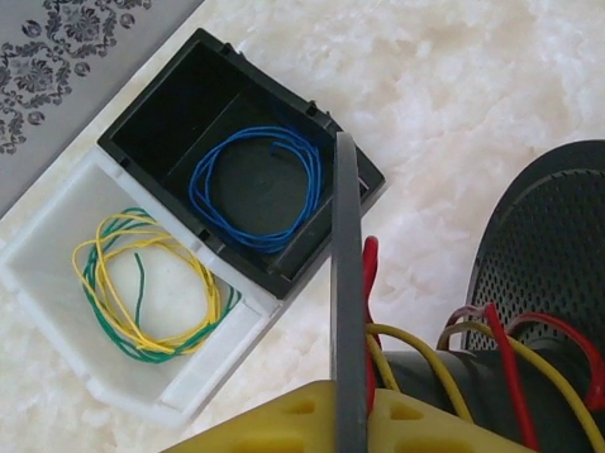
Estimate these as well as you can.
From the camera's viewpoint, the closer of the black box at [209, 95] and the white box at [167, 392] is the white box.
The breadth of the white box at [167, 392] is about 12.0 centimeters.
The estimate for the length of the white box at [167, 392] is 18.5 centimeters.
